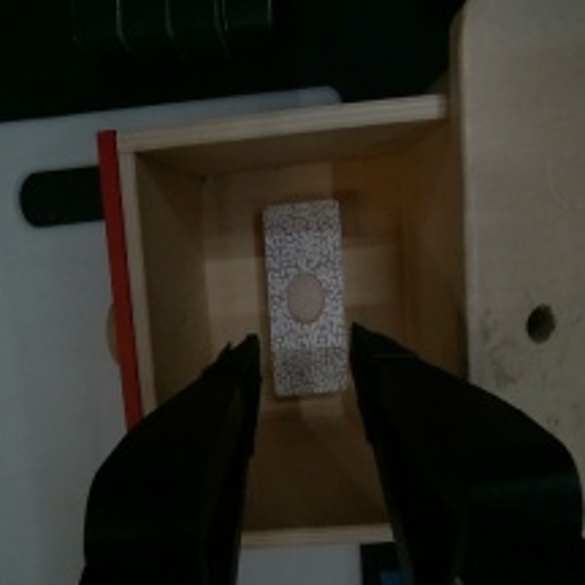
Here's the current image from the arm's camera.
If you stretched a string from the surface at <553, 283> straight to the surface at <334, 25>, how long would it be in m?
0.154 meters.
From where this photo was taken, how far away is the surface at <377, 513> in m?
0.157 meters.
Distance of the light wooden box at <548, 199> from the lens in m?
0.127 meters.
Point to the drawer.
<177, 307>
